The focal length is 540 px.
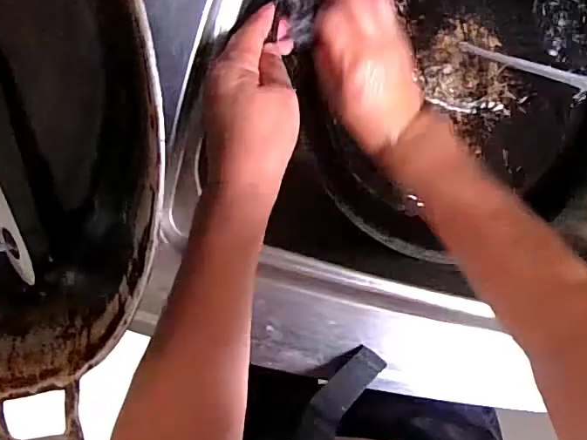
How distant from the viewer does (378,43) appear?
1.234 feet

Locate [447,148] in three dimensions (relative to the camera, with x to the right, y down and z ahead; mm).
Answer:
(116, -54, 393)

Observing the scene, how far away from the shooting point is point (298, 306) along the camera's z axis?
436 mm

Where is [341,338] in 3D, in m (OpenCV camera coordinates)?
(0.038, 0.100, 0.444)

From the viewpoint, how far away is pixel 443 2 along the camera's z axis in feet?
1.570

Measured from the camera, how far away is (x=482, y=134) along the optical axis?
0.520 metres

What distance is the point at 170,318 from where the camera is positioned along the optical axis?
0.323m

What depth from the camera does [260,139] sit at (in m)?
0.330

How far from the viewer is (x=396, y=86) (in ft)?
1.300

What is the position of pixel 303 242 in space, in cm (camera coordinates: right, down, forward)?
(1.3, 2.9, 69.6)

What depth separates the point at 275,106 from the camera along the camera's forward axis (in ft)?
1.088

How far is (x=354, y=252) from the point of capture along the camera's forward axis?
689 millimetres
